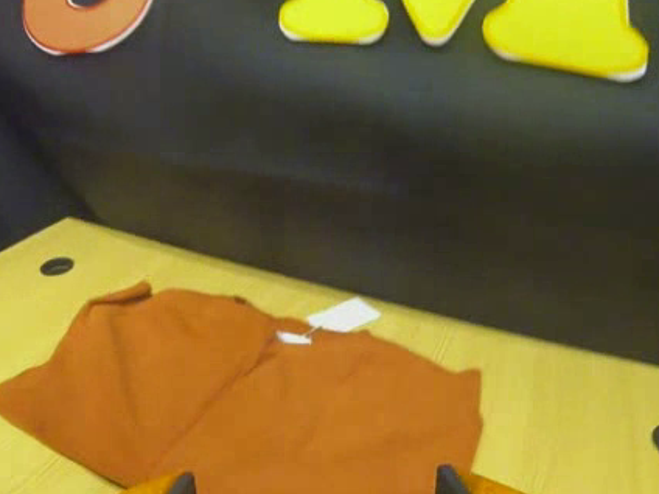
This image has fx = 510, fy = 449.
**Question:** Is the orange garment at 278,427 or the spot at 230,199 the nearer one?
**Answer:** the orange garment at 278,427

**Question:** Camera-to-spot at 347,361 range?
**Answer:** ~20.3 in

**Question:** depth from camera for the small white tag at 344,313
**Answer:** ~25.1 in

**Question:** How far is the orange garment at 278,427 from the small white tag at 344,313?
**Answer:** ~9.7 in

**Question:** Of the spot at 338,446 and the spot at 580,260, which has the smaller depth?
**Answer:** the spot at 338,446

**Question:** Determine whether the spot at 58,114 or the spot at 606,356 is closer to the camera.
**Answer:** the spot at 606,356

**Question:** distance camera the spot at 120,404
**Answer:** ~16.5 in

